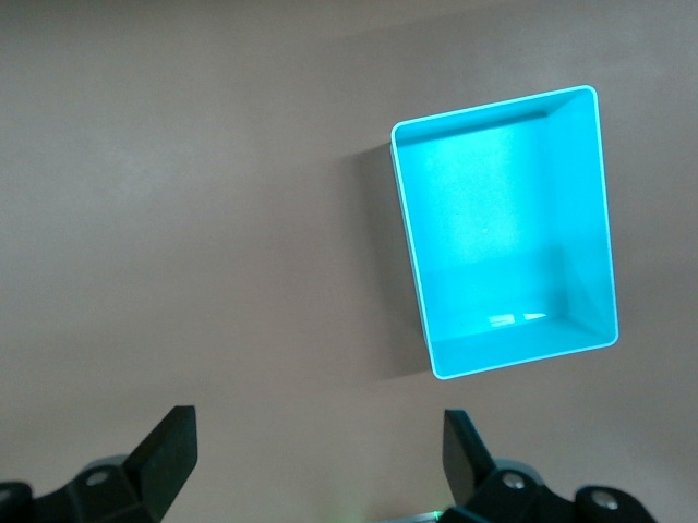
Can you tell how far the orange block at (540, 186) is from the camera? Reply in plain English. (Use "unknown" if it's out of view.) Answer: unknown
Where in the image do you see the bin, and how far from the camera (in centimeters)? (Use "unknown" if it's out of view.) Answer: (582, 218), 55.7 cm
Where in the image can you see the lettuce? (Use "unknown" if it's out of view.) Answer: unknown
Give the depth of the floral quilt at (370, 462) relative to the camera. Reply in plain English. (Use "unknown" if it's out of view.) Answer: unknown
